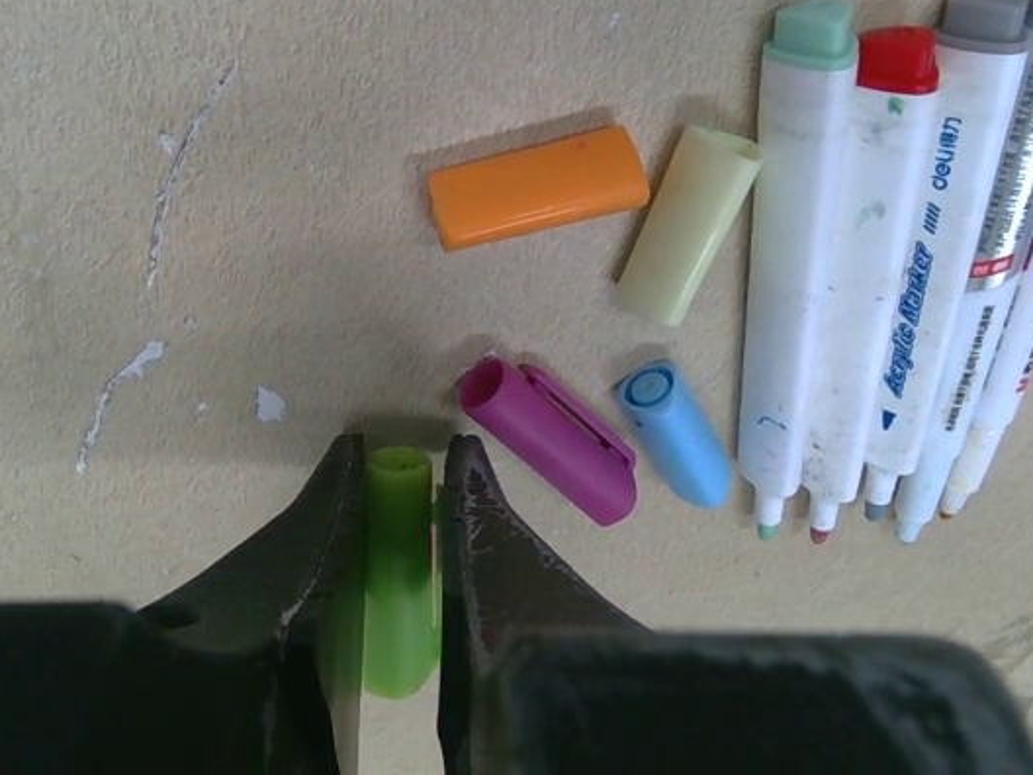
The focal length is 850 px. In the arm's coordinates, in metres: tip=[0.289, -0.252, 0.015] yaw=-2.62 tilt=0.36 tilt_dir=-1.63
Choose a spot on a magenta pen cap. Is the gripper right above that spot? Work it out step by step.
Magenta pen cap: pixel (533, 413)
Where the gripper would land: (420, 450)
Gap right in the image ≈ 0.019 m
Gap up in the image ≈ 0.009 m
Image right, in the arm's axes = (cos(yaw), sin(yaw)) = (cos(-2.62), sin(-2.62)) = (-0.867, -0.498)
Image up, in the arm's axes = (-sin(yaw), cos(yaw)) = (0.498, -0.867)
Move = gap right × image right + gap up × image up = 0.019 × (-0.867, -0.498) + 0.009 × (0.498, -0.867) = (-0.012, -0.017) m
Target = tip + move = (0.289, -0.252) + (-0.012, -0.017) = (0.277, -0.269) m
Distance to move = √((-0.012)² + (-0.017)²) = 0.021 m
Lined up (within 0.02 m)? 0.021 ≥ 0.02, so no
